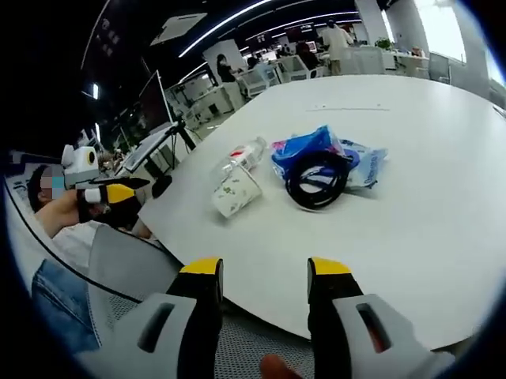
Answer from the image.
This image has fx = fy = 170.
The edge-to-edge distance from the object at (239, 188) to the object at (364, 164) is 4 cm.
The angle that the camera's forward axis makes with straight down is 51°.
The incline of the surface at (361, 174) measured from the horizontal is 16°.
